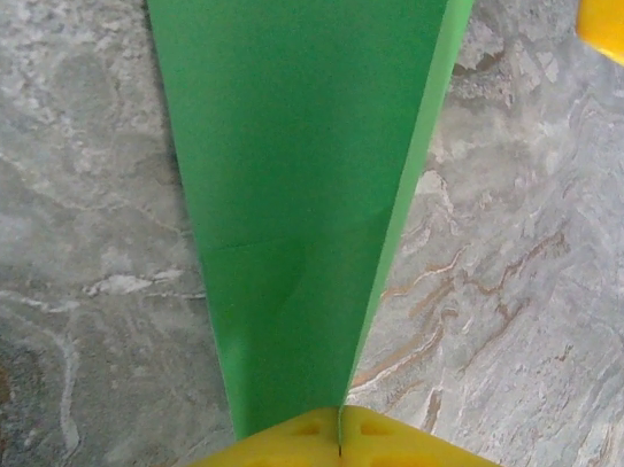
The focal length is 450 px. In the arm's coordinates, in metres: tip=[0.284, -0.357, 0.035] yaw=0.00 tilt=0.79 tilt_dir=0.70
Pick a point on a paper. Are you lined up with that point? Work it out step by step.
Paper: at (303, 160)
Where the gripper would land if lowered straight down: (291, 412)
Error right in the picture ≈ -0.008 m, after correcting for the viewing angle (in raw pixels, the point is right of the landing spot)
Error up in the picture ≈ 0.056 m
Picture right, in the arm's axes = (cos(yaw), sin(yaw)) = (cos(0.00), sin(0.00)) = (1.000, 0.000)
Picture up, in the arm's axes = (-sin(yaw), cos(yaw)) = (0.000, 1.000)
Move = error right * picture right + error up * picture up = -0.008 * (1.000, 0.000) + 0.056 * (0.000, 1.000) = (-0.008, 0.056) m
New position = tip + move = (0.284, -0.357) + (-0.008, 0.056) = (0.276, -0.301) m
Distance to move = sqrt((-0.008)^2 + 0.056^2) = 0.057 m
Lined up (within 0.02 m)? 0.057 >= 0.02, so no
